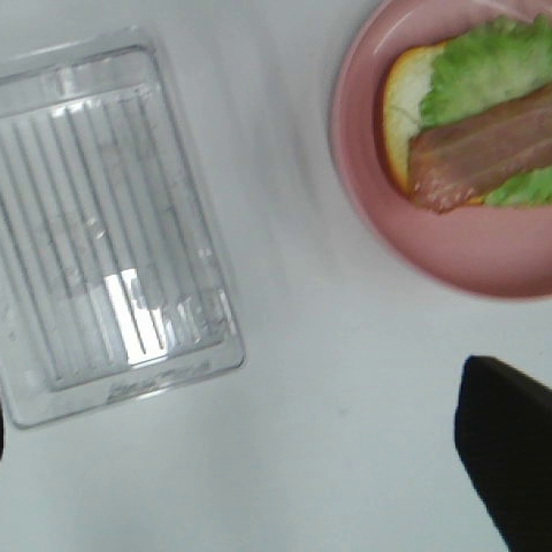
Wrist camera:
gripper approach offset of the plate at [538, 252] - 23.2 cm.
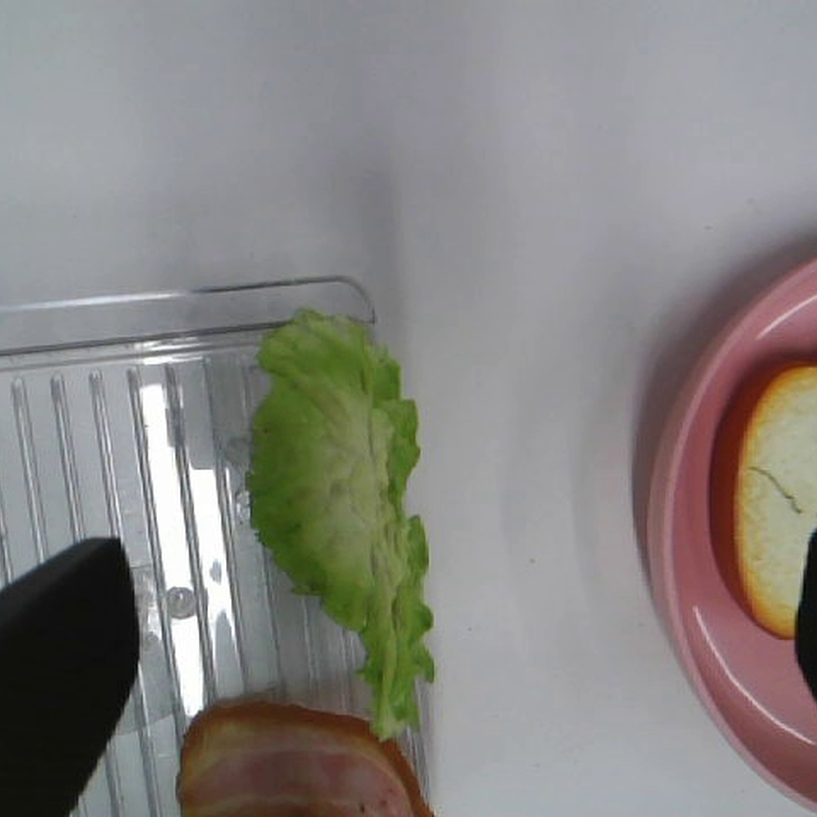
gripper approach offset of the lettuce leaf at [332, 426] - 12.2 cm.
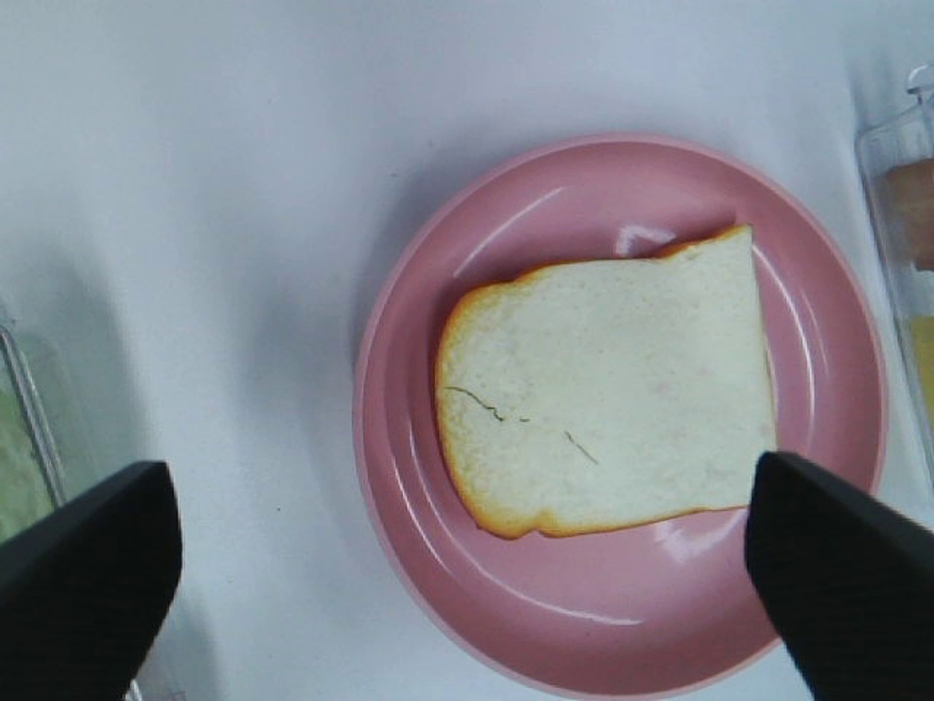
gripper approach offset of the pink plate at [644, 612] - 12.7 cm.
